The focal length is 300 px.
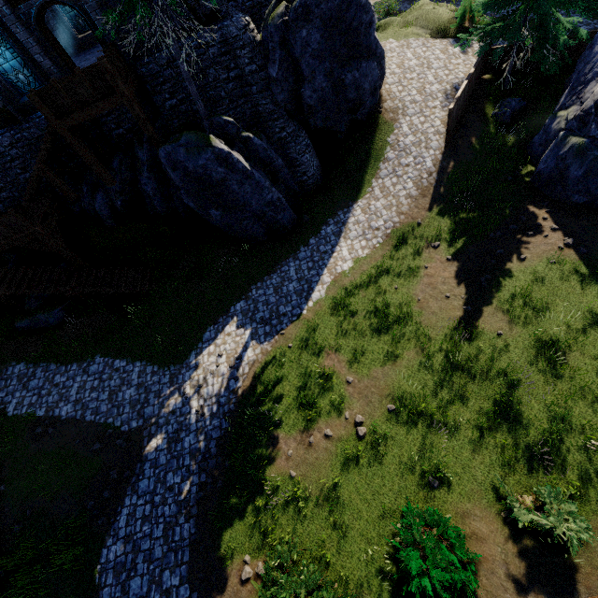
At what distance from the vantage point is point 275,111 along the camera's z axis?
49.2 ft

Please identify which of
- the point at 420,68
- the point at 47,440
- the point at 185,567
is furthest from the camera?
the point at 420,68

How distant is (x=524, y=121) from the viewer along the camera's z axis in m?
16.0

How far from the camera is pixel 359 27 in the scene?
13.0 m

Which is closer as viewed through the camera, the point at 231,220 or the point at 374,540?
the point at 374,540

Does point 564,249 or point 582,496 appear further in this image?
point 564,249

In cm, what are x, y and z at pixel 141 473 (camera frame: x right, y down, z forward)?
(-601, 666, 1142)

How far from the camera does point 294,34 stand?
38.9 ft

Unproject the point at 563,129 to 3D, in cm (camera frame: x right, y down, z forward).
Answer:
(1150, -736, 1298)

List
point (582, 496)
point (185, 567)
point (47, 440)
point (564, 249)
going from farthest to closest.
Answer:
1. point (47, 440)
2. point (564, 249)
3. point (185, 567)
4. point (582, 496)

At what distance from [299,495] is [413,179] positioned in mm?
14688

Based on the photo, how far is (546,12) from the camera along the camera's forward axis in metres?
13.2

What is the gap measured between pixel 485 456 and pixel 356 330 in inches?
226

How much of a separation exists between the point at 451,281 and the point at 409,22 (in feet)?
65.0

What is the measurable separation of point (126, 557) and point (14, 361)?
11.1 meters

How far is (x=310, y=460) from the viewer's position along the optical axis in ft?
33.0

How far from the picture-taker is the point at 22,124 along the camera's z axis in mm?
14117

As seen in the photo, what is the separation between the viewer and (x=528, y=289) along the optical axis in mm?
11016

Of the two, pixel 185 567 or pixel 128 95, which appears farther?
pixel 128 95

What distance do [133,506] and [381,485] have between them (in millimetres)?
8883

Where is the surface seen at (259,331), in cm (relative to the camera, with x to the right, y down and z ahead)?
(-180, 146, 1355)

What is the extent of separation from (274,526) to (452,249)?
41.0ft

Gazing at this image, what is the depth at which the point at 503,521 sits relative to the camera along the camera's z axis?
7.97m
